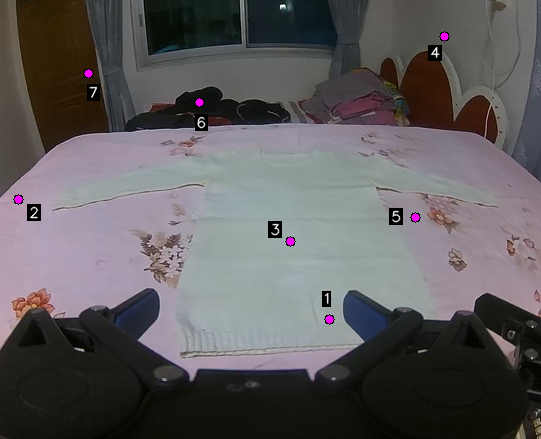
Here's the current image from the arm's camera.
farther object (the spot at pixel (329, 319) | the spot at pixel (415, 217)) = spot at pixel (415, 217)
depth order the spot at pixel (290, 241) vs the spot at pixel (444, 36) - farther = spot at pixel (444, 36)
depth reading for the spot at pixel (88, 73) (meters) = 1.798
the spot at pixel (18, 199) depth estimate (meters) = 0.523
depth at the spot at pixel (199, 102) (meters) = 1.701
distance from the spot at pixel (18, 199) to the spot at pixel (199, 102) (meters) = 1.394
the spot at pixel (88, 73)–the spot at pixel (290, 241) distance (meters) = 2.429
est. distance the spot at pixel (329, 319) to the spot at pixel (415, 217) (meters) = 0.319
